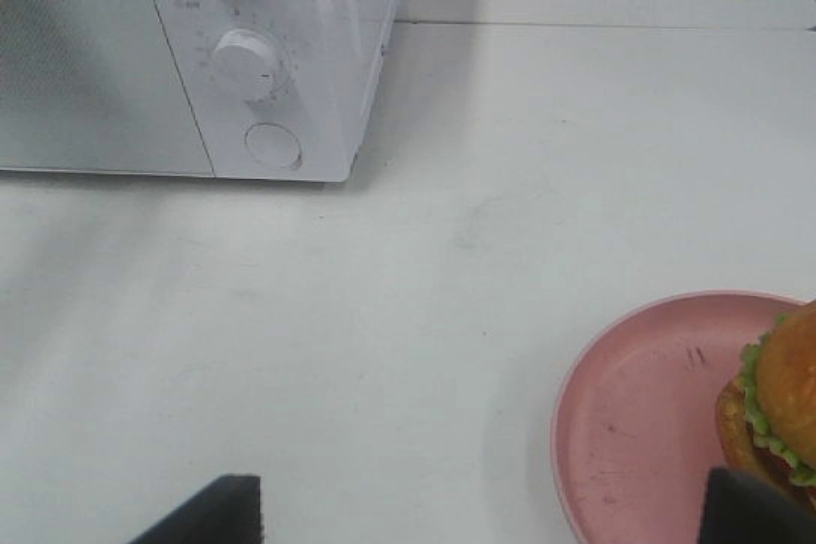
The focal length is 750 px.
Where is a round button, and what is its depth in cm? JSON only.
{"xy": [271, 146], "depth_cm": 49.4}
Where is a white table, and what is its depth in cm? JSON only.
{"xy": [451, 301], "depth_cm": 47.4}
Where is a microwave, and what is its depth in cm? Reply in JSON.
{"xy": [194, 81], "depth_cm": 45.9}
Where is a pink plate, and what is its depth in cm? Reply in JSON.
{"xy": [631, 465], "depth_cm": 39.7}
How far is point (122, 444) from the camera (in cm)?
41.0
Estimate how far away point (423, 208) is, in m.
0.526
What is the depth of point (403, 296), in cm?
47.5
